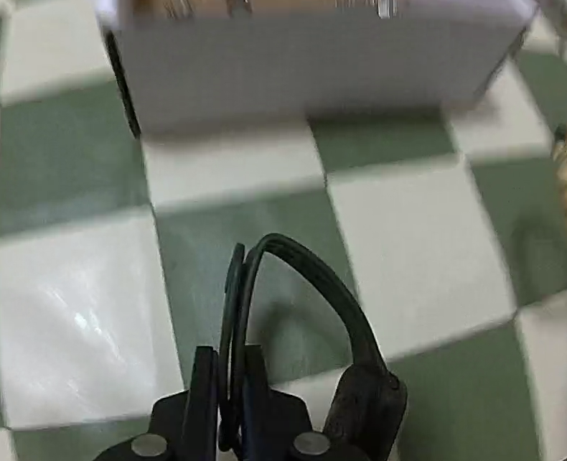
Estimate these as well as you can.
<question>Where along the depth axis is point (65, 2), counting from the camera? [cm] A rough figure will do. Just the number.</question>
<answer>22</answer>
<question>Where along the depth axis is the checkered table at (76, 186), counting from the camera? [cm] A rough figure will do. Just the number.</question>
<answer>18</answer>
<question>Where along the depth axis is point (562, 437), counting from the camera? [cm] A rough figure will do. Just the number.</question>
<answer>17</answer>
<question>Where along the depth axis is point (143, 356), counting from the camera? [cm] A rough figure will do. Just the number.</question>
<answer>16</answer>
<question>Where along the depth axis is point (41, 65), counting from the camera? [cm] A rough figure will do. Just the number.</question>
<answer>20</answer>
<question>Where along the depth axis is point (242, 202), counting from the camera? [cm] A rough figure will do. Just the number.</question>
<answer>19</answer>
